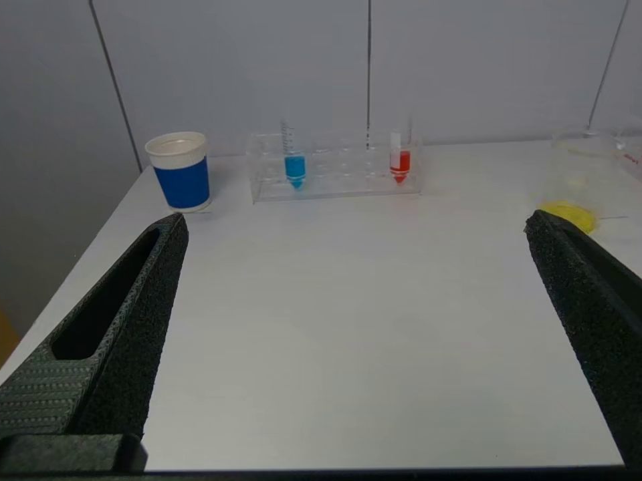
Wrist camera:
Pixel (460, 337) or pixel (249, 433), farther from camera? Pixel (460, 337).
Pixel (378, 100) or pixel (433, 427), farther from camera? Pixel (378, 100).
Pixel (331, 437) or pixel (233, 335), farther from camera? Pixel (233, 335).
Pixel (474, 363) is how far from the camera? Don't use digits. Thirty-seven centimetres.
